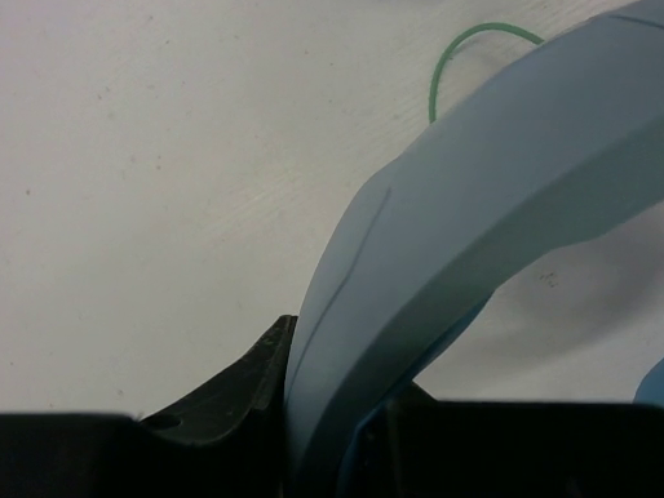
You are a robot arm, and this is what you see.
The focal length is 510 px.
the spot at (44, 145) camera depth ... 34 centimeters
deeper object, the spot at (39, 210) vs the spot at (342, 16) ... the spot at (39, 210)
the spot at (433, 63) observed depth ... 29 centimeters
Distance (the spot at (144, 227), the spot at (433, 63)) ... 21 centimeters
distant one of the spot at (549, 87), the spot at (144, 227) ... the spot at (144, 227)
